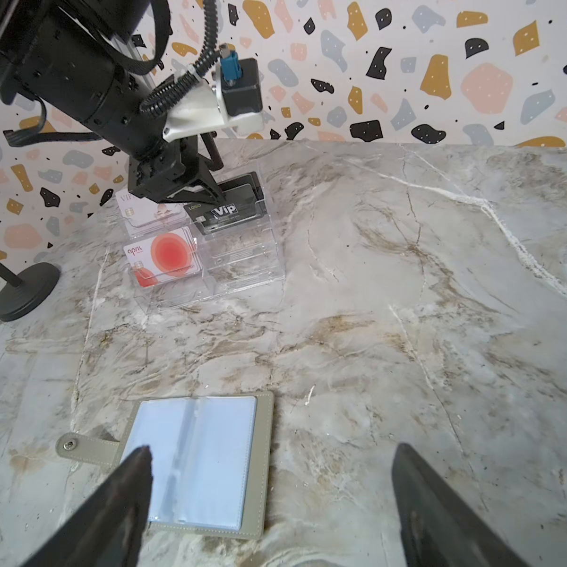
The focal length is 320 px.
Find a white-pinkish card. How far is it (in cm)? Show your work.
Pixel: (160, 256)
Edges: (131, 268), (195, 247)
Apparent span = √((195 - 131)² + (268 - 247)²) = 67 px
Real span ≈ 9.1 cm
Depth = focal length · real span / apparent span = 320 · 9.1 / 67 = 43.5 cm
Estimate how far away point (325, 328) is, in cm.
32.9
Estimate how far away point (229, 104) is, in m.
0.257
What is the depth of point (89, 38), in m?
0.220
